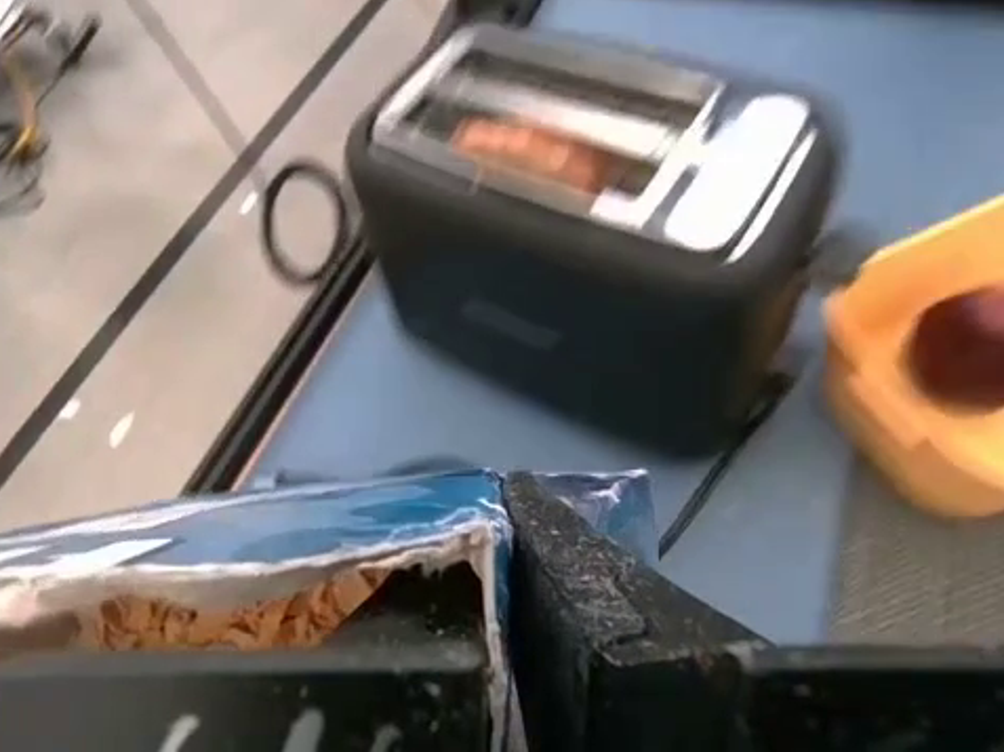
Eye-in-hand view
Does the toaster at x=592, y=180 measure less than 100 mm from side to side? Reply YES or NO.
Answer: NO
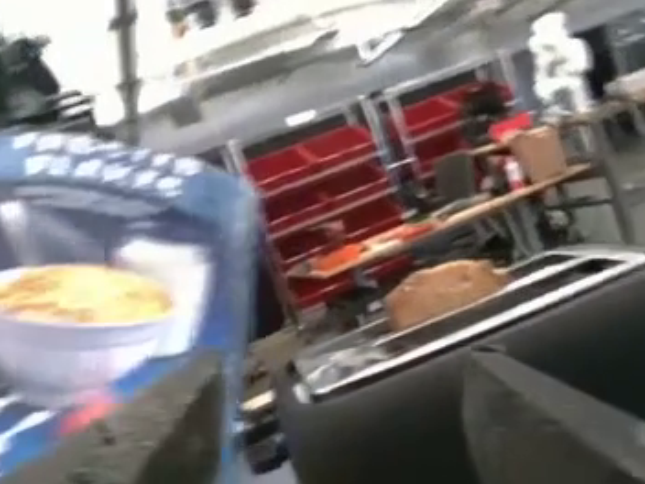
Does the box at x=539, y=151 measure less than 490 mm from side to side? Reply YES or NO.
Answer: YES
